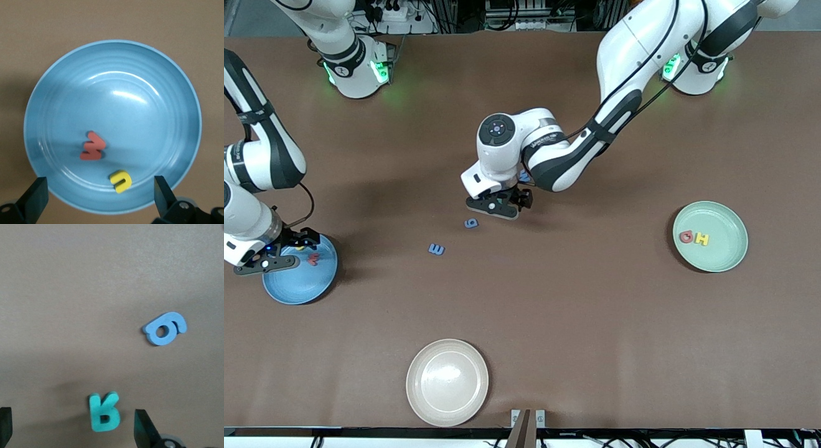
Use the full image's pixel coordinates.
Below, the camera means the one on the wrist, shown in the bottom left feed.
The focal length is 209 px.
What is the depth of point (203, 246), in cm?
17.5
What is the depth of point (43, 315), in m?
0.18
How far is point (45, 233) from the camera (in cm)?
17.1
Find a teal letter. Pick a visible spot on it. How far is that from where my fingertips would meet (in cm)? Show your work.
Where the fingertips would meet: at (73, 419), depth ≈ 16.4 cm
Teal letter: at (104, 411), depth ≈ 18.1 cm
Ahead = object depth - fingertip depth = 18.1 - 16.4 = 1.7 cm
Right of the fingertips ≈ 2.6 cm
Down from the fingertips ≈ -0.1 cm
Straight-line distance = √(ahead² + right² + down²) = √(1.7² + 2.6² + (-0.1)²) = 3.1 cm
